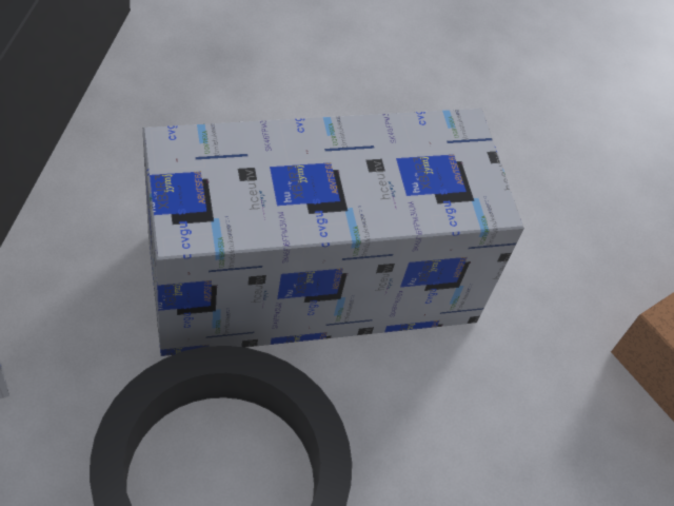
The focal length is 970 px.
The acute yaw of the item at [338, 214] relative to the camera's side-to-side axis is 11 deg.
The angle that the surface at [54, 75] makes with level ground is 90 deg.
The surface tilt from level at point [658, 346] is 90 deg.
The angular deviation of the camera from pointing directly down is 35 deg.
